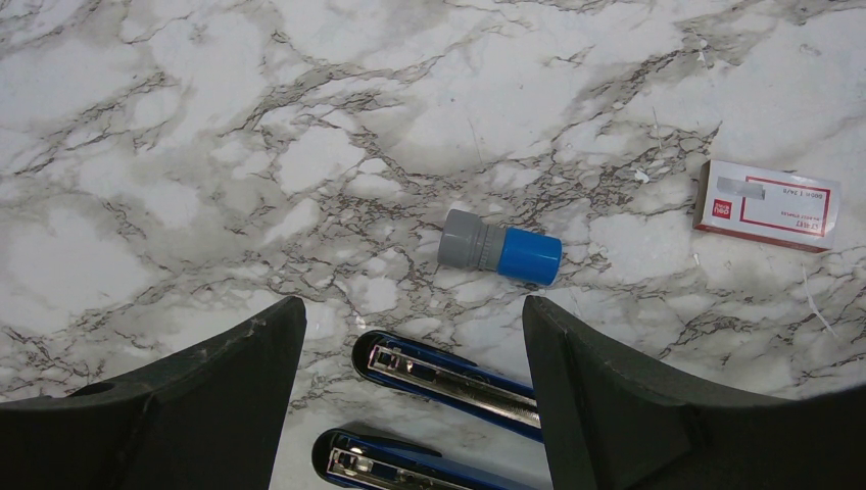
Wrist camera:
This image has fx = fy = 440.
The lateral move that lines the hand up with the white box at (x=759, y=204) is 18.7 centimeters right.
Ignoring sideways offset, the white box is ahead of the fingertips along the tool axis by 9.2 centimeters.
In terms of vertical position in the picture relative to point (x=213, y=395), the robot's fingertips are further up.
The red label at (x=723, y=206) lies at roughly 24.4 centimeters from the camera.
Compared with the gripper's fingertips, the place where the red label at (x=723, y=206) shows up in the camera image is higher.
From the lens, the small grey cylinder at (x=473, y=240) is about 23.9 centimeters away.
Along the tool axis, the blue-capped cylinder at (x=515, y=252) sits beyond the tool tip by 7.0 centimeters.
